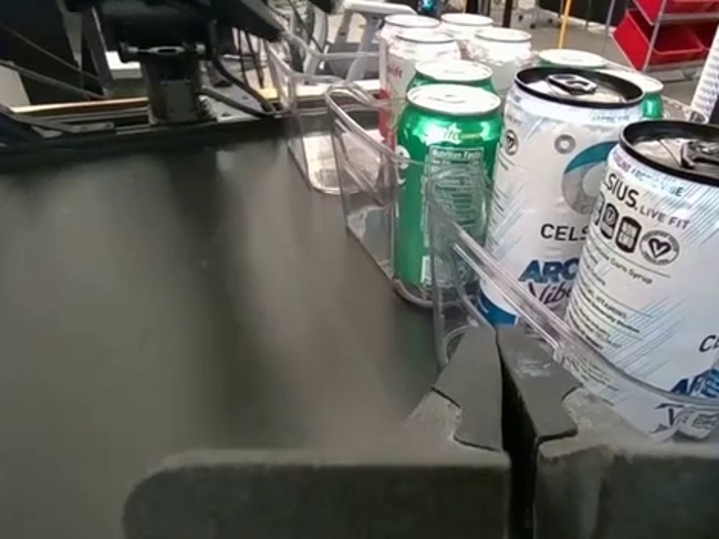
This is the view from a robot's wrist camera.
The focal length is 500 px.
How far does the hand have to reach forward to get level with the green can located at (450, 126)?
18.0cm

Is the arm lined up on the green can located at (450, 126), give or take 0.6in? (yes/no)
No

